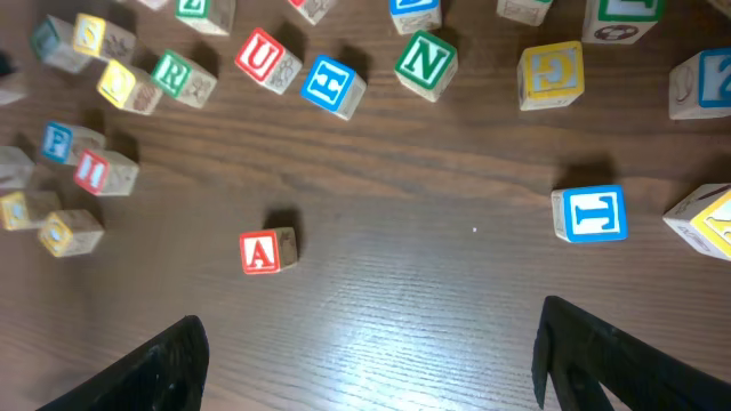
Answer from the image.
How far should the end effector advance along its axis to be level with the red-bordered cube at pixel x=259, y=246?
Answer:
Still 15.2 centimeters.
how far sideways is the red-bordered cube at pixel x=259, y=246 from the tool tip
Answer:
7.3 centimeters to the left or so.
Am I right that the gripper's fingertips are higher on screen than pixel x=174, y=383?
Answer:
Yes.
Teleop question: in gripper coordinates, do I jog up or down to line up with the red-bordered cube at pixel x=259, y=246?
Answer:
The gripper should go down.
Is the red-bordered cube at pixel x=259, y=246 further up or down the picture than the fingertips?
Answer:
In the picture, the red-bordered cube at pixel x=259, y=246 appears further up.
